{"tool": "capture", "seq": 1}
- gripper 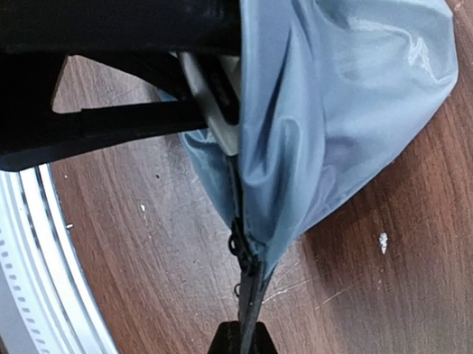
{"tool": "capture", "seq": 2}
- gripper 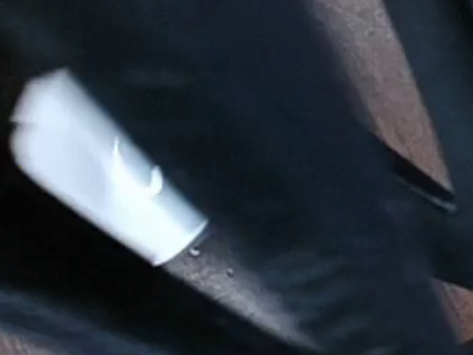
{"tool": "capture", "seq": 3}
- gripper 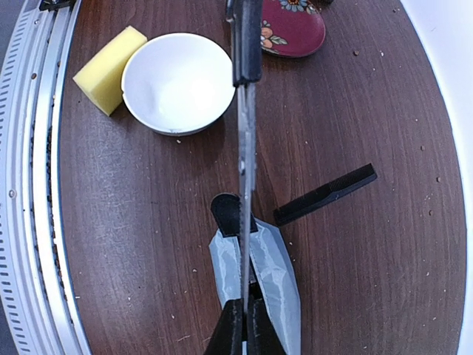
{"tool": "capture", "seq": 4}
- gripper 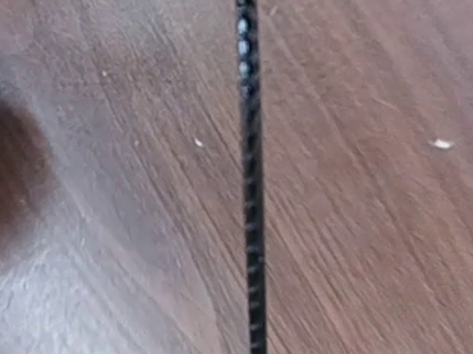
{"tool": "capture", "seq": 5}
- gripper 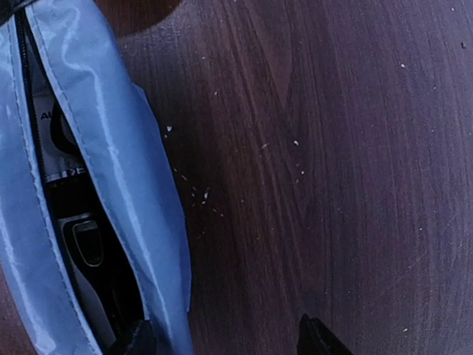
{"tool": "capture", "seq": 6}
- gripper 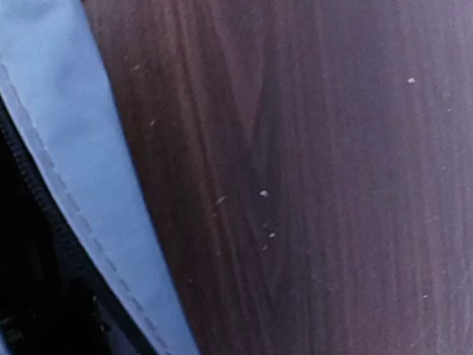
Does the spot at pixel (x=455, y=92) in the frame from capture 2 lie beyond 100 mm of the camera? no
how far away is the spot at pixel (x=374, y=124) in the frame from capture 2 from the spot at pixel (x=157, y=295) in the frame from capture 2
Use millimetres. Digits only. 203
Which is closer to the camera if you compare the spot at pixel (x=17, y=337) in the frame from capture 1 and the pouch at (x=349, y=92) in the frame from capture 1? pouch at (x=349, y=92) in the frame from capture 1
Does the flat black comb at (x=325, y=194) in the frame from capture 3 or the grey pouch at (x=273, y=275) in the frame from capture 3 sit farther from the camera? flat black comb
